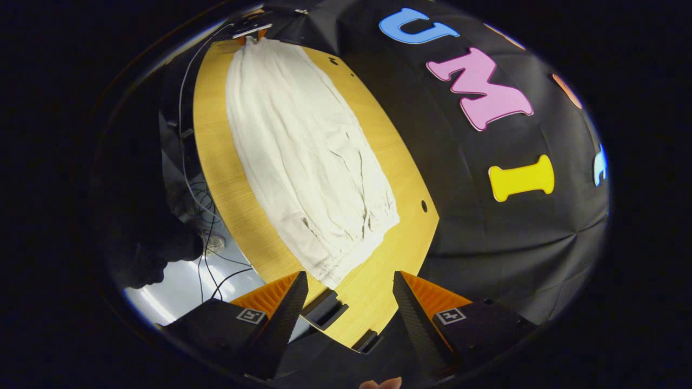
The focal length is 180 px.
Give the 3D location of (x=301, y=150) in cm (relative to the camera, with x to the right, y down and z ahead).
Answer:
(-8.7, -10.5, 31.0)

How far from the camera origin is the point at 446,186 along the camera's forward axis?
0.72 meters

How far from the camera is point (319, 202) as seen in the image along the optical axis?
308mm

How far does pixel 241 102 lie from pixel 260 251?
0.30 meters

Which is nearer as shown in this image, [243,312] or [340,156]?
[243,312]

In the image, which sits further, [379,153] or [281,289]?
[379,153]

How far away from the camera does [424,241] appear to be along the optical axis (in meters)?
0.60

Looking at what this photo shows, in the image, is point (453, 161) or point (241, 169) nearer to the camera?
point (241, 169)

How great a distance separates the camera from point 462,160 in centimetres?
60.4

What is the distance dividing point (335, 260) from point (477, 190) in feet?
2.27

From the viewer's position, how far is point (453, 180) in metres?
0.68

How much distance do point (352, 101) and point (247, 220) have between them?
57.6 cm

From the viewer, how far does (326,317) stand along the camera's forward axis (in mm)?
239

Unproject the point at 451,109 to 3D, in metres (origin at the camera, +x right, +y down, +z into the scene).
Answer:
(0.425, -0.413, 0.520)

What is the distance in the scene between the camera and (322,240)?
29.0 cm

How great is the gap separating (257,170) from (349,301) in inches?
12.87

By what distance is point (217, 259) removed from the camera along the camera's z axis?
0.74 meters
